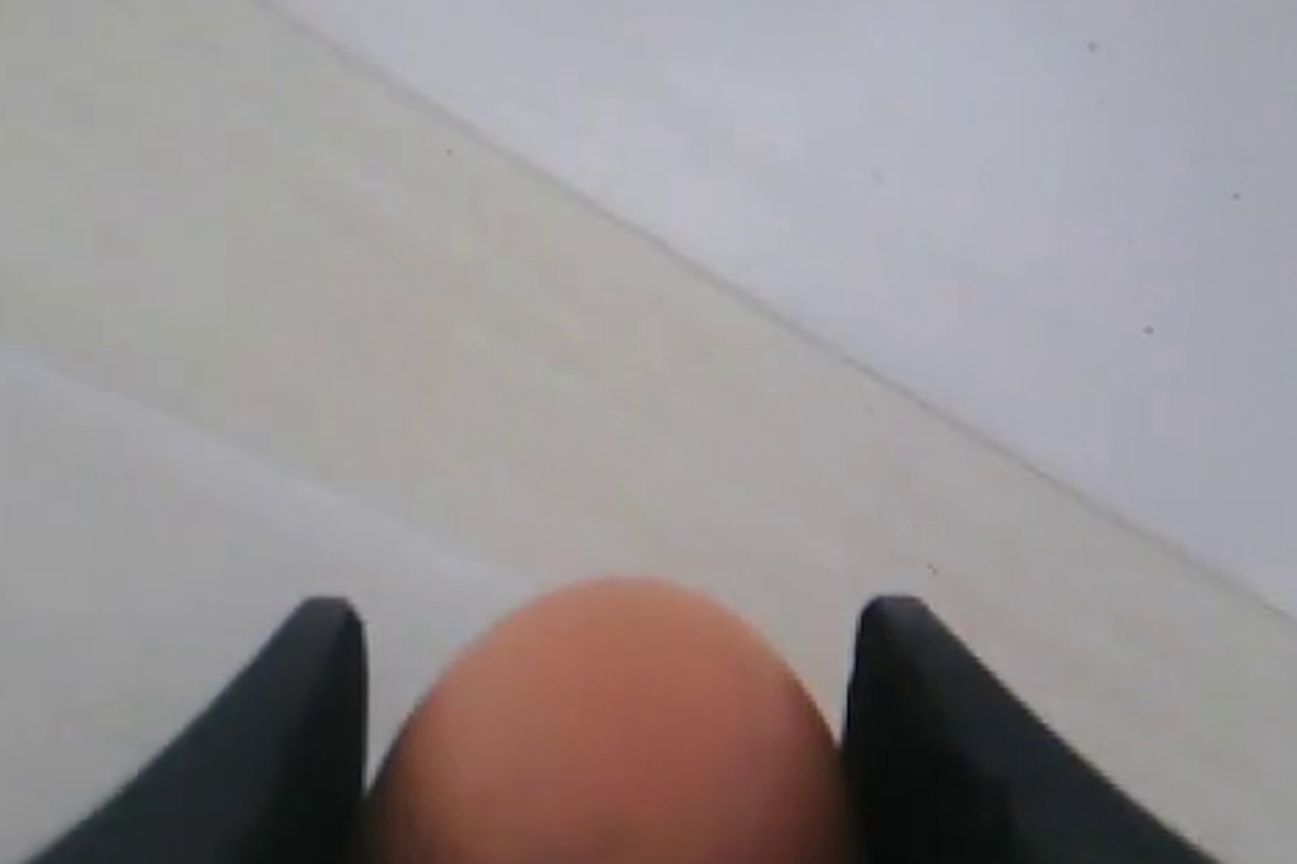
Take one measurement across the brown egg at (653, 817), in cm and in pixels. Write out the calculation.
Actual span ~ 3.6 cm
Opposite edges: (368, 817), (848, 817)
Span in the image = 848 - 368 = 480 px
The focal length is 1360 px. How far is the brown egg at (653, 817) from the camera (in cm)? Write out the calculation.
Depth = focal length * actual span / span in the image = 1360 * 3.6 / 480 = 10.2 cm
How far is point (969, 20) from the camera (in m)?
0.30
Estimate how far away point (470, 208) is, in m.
0.35
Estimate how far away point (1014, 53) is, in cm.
29.8
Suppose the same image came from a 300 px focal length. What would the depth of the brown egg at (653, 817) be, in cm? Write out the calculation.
Depth = focal length * actual span / span in the image = 300 * 3.6 / 480 = 2.2 cm
